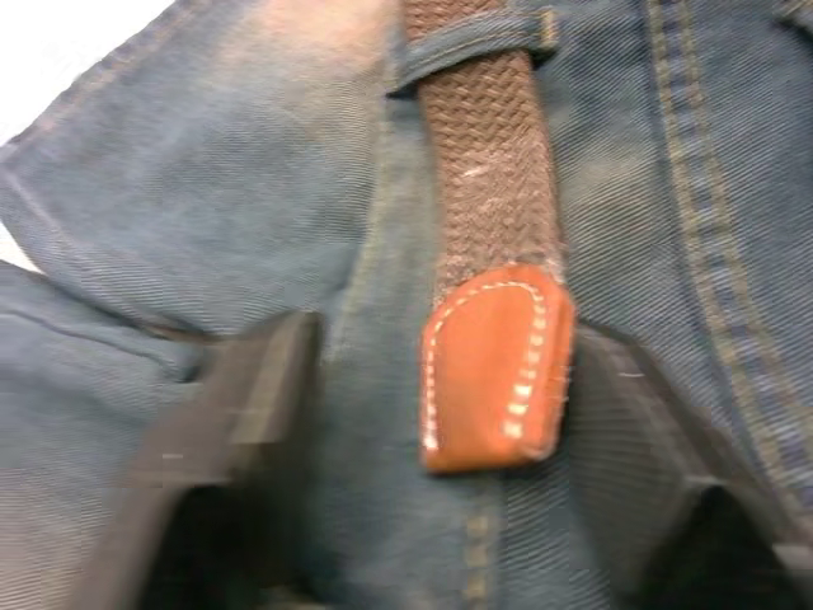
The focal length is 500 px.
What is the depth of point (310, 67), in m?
0.133
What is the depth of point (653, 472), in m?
0.061
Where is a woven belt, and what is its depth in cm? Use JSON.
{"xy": [496, 355], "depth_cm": 8.5}
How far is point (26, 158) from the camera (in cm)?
13.6
